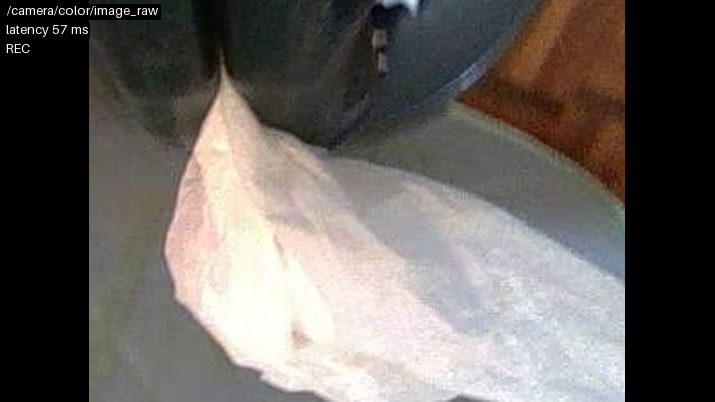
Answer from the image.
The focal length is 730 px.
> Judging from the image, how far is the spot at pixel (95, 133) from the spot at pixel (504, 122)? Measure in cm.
49.4 centimeters
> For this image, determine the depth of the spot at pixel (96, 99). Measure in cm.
44.6 centimeters
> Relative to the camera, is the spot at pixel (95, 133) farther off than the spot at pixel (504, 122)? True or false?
False
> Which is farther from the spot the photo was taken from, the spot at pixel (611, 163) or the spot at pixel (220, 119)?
The spot at pixel (611, 163)
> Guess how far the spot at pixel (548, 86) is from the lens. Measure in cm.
78.4 centimeters
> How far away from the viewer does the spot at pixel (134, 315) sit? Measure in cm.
29.8 centimeters
